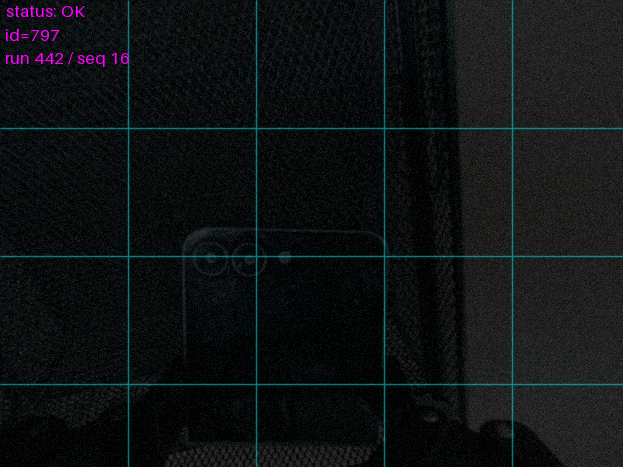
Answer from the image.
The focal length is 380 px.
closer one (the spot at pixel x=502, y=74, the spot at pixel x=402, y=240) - the spot at pixel x=402, y=240
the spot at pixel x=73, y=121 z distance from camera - 230 mm
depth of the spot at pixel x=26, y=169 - 236 mm
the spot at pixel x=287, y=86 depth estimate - 240 mm
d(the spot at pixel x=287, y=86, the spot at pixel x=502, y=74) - 149 mm
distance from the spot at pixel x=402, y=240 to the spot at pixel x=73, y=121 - 211 mm
